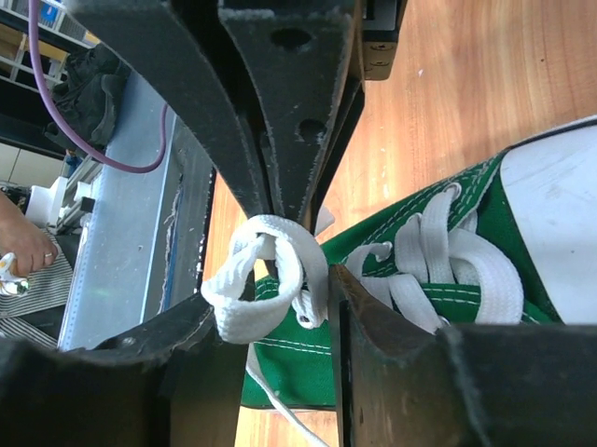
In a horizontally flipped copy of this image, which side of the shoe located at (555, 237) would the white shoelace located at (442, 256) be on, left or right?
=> right
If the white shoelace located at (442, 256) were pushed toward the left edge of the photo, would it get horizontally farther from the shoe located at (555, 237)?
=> yes
